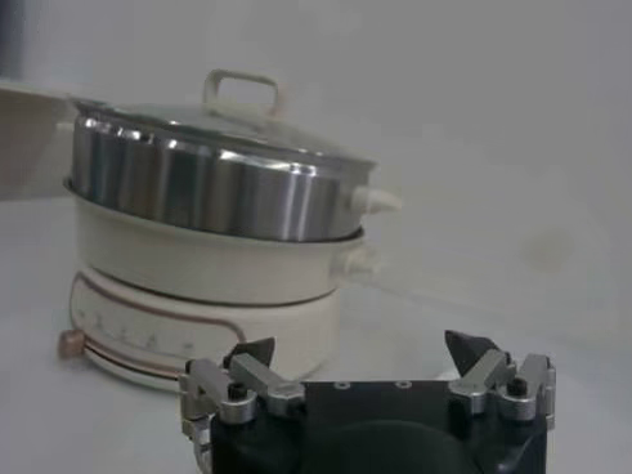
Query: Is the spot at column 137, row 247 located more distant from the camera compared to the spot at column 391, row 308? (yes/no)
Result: no
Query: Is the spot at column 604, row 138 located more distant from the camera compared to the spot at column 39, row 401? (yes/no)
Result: yes
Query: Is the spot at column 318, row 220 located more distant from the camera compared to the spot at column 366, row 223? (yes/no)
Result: no
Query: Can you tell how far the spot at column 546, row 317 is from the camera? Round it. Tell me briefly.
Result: Its depth is about 26 inches.
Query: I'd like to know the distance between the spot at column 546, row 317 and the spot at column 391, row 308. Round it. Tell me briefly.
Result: Around 10 inches.
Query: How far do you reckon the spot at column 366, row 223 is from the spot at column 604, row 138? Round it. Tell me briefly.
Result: About 15 inches.
